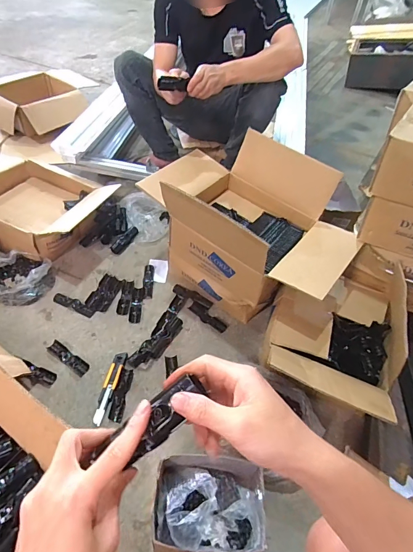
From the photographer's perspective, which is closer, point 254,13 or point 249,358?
point 249,358

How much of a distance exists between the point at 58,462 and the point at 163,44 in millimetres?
1291

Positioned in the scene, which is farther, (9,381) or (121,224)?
(121,224)

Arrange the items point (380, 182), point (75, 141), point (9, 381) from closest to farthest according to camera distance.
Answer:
point (9, 381), point (380, 182), point (75, 141)

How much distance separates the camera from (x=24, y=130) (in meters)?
1.60

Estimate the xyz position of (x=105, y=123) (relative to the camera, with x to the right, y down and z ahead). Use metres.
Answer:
(-0.385, -0.579, 1.371)

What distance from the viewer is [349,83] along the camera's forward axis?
88.31 inches

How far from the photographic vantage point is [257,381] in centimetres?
33.1

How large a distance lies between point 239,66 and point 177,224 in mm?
494

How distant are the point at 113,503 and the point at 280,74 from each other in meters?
1.14

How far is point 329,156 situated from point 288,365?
1252mm

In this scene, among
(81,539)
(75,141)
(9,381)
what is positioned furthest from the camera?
(75,141)

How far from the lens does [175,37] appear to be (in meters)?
1.22

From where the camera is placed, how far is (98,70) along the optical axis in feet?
7.27

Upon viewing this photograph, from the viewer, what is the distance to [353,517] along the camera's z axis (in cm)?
30.4

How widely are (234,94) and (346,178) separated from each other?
0.58 m

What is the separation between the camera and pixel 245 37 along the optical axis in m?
1.18

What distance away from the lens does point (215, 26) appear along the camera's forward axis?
1187 millimetres

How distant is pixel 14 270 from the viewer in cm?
111.1

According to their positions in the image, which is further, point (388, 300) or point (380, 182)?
point (388, 300)

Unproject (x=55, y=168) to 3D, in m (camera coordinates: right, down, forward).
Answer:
(-0.547, -0.387, 1.307)

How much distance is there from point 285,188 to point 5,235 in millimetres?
841

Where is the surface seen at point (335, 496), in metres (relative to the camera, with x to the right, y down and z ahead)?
(0.108, 0.184, 0.302)
